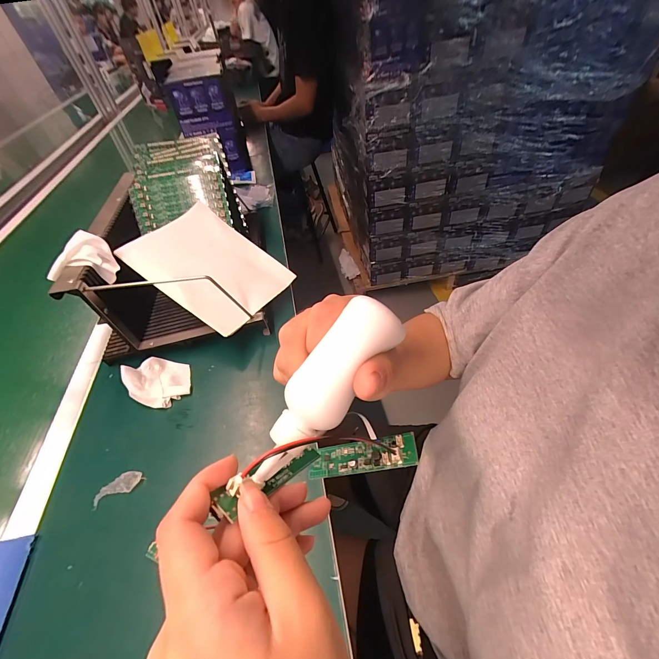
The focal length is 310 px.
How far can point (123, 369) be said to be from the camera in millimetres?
472

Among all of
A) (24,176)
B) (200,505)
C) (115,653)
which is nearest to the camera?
(200,505)

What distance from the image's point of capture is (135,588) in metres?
0.33

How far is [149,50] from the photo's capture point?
1.91 metres

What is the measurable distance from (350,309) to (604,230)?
201 mm

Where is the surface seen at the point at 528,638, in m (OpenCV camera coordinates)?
(0.125, 0.195, 0.198)

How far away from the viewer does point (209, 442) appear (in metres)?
0.43

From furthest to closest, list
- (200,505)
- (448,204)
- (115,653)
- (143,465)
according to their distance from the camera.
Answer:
(448,204) > (143,465) > (115,653) > (200,505)

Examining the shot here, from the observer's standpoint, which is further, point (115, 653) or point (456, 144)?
point (456, 144)

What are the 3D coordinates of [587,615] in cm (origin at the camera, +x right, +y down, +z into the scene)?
(14.9, 16.5, 18.1)

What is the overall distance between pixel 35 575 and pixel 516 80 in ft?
5.13

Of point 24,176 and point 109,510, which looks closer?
point 109,510

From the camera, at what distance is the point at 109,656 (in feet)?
0.99

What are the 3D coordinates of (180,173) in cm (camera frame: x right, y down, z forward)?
(-29.2, -30.6, 61.7)

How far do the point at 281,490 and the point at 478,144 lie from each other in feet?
4.43

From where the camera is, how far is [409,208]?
50.15 inches

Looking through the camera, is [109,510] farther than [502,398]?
Yes

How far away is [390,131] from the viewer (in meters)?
1.07

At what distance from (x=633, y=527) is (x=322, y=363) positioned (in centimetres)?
20.6

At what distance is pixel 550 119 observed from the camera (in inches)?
43.28

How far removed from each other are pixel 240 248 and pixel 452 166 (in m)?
0.97

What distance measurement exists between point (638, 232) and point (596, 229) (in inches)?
0.93

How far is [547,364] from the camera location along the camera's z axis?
243mm
